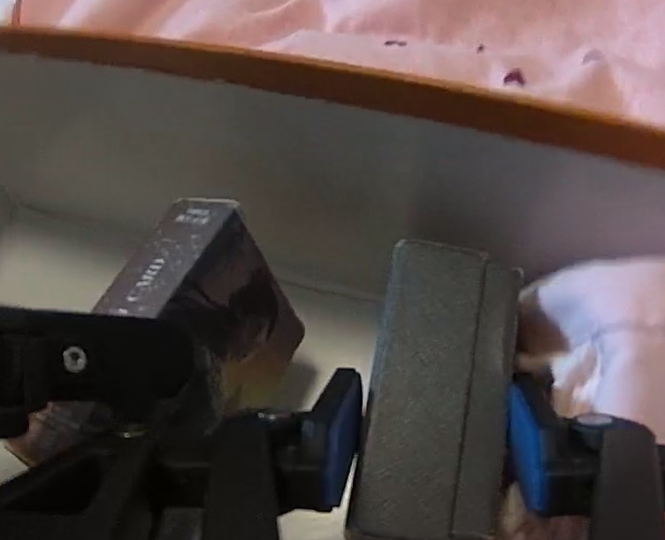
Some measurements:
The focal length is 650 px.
Is the spot at <525, 3> more remote from the camera than the spot at <580, 503>? Answer yes or no.
yes

Tell me how far into the scene the spot at <409, 188> sits, measured from the camera. Answer in a sentence.
From the viewpoint of this photo, the spot at <409, 188> is 0.181 metres away.

Please report how much more distance separates the camera from the spot at <103, 133> than from the spot at <359, 459>. Answer in a sentence.
The depth gap between the spot at <359, 459> and the farther spot at <103, 133> is 0.077 metres.

Estimate depth: the spot at <524, 437>. Answer in a sentence.
From the lens, the spot at <524, 437> is about 0.114 metres away.

At what distance from the camera does the spot at <374, 423> appear? Answer in a sentence.
The distance from the camera to the spot at <374, 423> is 0.135 metres.

Calculate the distance from the spot at <580, 503> to the spot at <525, 3>. Answer in a sentence.
Going straight from the spot at <580, 503> to the spot at <525, 3> covers 0.265 metres.

